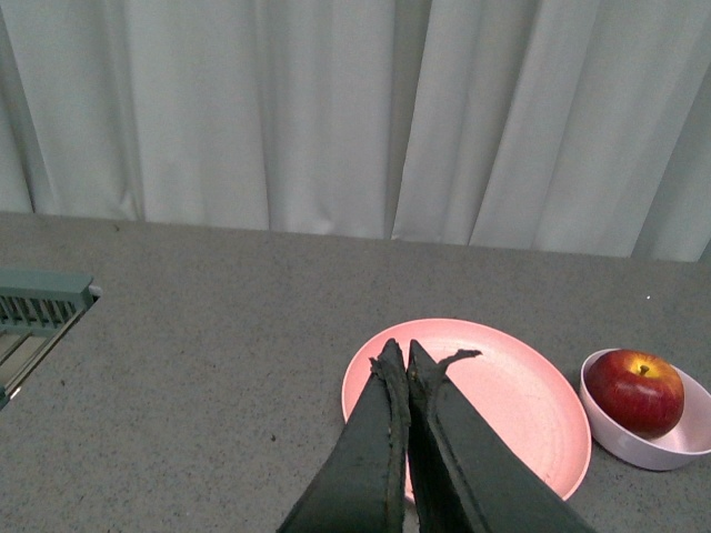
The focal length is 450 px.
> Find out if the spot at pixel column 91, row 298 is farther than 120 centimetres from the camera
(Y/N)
N.
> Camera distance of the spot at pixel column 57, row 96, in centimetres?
61.8
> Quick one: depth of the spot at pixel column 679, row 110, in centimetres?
59.3
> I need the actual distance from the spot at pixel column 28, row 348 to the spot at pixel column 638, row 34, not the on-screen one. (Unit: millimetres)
883
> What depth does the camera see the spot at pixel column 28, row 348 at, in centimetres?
58.2
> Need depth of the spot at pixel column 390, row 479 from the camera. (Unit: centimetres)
6.2
